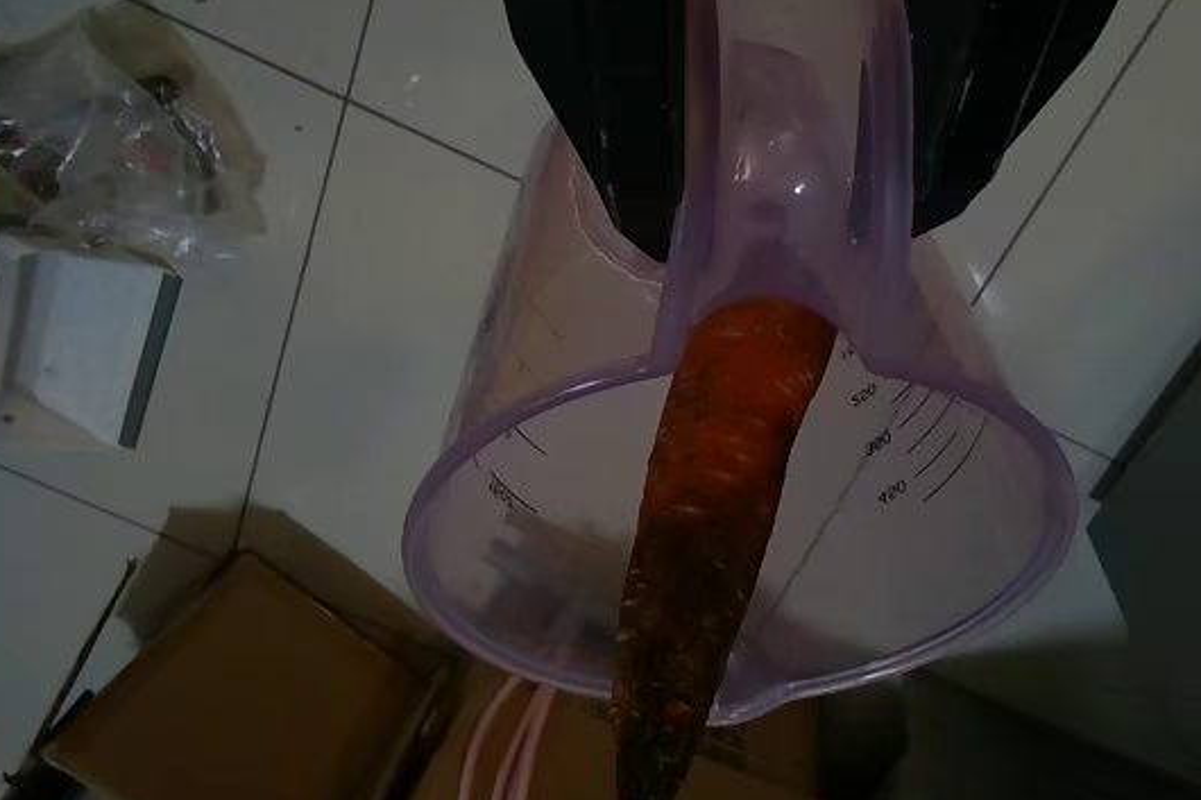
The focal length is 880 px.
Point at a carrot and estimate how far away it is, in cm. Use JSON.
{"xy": [751, 370], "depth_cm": 9.0}
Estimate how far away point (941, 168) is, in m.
0.083
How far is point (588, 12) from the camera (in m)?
0.068
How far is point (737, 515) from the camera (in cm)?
9.2
